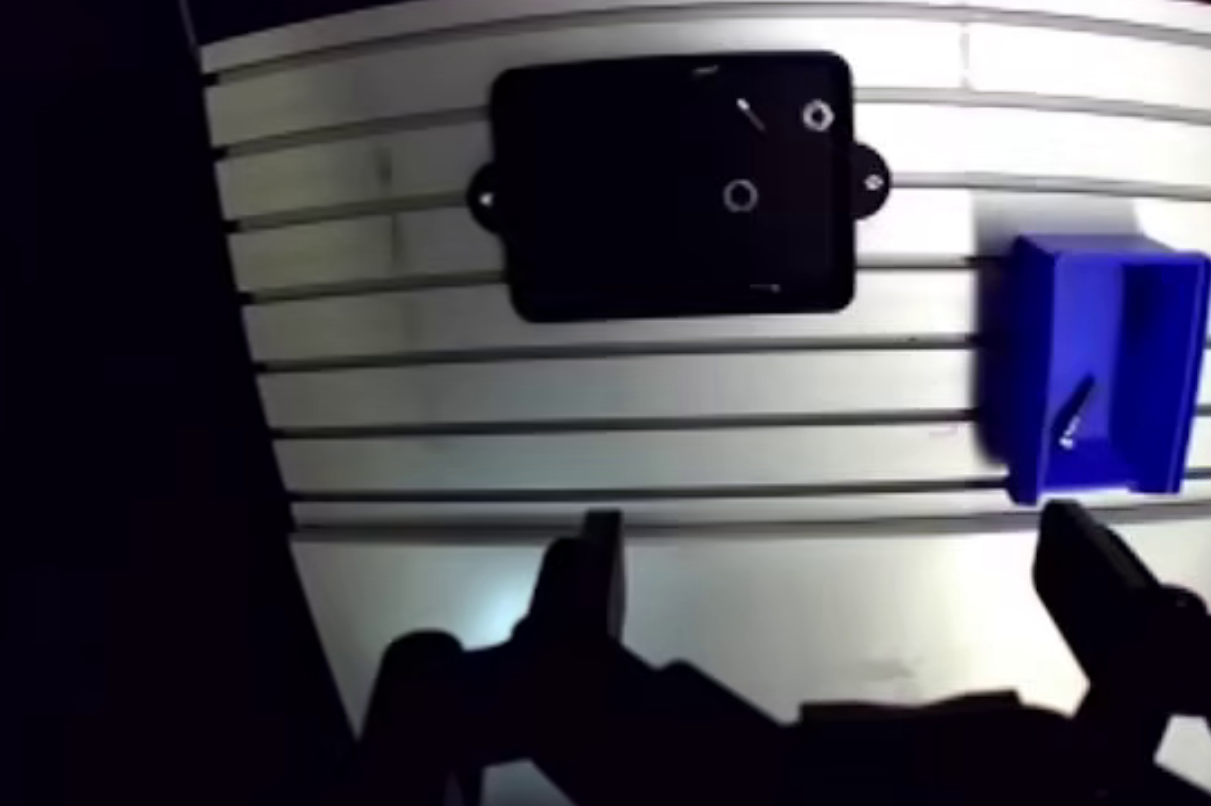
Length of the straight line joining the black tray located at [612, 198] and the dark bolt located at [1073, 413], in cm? 31.9
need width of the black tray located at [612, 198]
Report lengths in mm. 152
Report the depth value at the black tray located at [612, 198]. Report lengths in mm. 480
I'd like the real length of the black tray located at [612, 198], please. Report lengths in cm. 24.0
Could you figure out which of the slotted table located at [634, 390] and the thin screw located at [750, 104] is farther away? slotted table
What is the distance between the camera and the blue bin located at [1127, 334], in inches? 19.5
